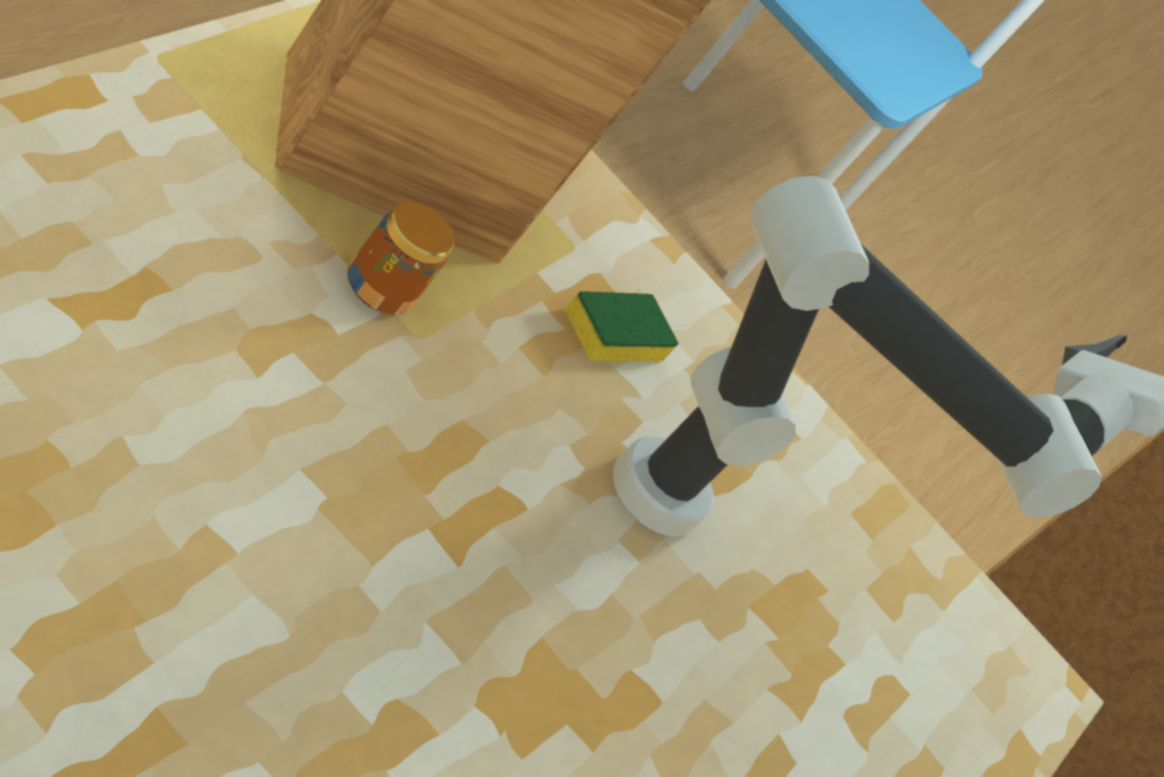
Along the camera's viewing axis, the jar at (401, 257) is six feet out.
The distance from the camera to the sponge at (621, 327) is seven feet.
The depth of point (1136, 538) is ten feet.
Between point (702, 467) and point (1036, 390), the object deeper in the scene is point (1036, 390).
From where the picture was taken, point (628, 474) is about seven feet away.
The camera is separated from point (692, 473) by seven feet.
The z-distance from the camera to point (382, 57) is six feet.
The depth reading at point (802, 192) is six feet.
